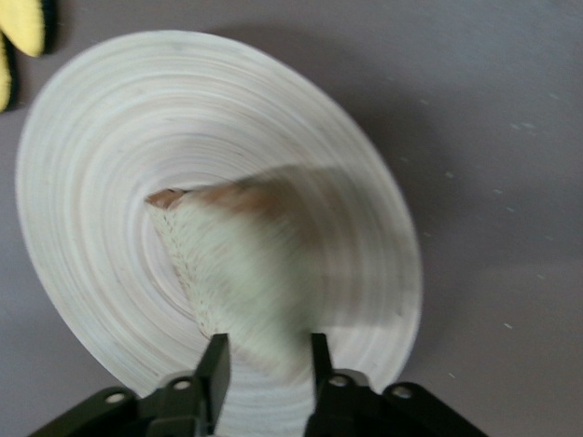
Estimate the camera's range to the plate @ (95, 165). In centimeters, please. Tell me briefly.
=> 26.1 centimetres from the camera.
Estimate the distance between the camera and the blurred toast @ (243, 276). In centimeters, please. Answer in a sentence.
=> The blurred toast @ (243, 276) sits about 17.3 centimetres away.
Estimate, in the real 3D scene, the distance from the blurred toast @ (243, 276) to the point at (292, 95). In centimeters, please. Tell me briefly.
=> About 9.6 centimetres.
